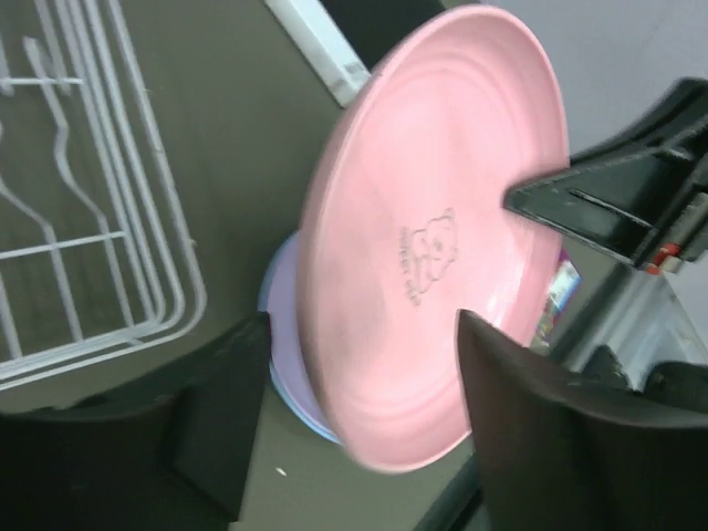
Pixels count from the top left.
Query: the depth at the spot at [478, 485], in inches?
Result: ~16.2 inches
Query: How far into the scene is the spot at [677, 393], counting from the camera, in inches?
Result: ~15.4 inches
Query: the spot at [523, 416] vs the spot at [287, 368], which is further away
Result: the spot at [287, 368]
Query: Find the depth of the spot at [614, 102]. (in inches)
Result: ~23.3 inches
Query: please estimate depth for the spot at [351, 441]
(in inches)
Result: ~6.2 inches
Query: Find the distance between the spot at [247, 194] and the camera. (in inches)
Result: ~14.1 inches
